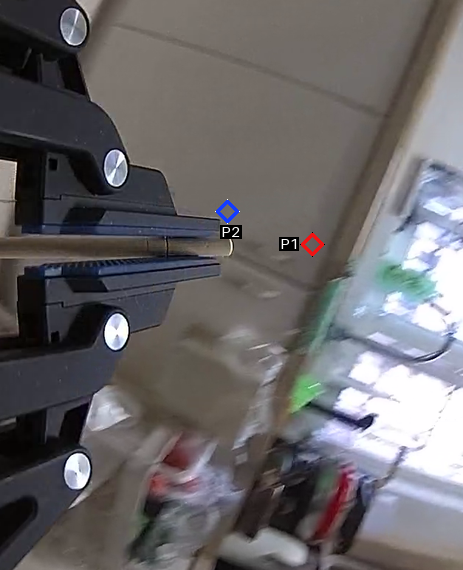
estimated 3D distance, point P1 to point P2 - 18.4 cm
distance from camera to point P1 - 88.5 cm
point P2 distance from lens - 91.5 cm
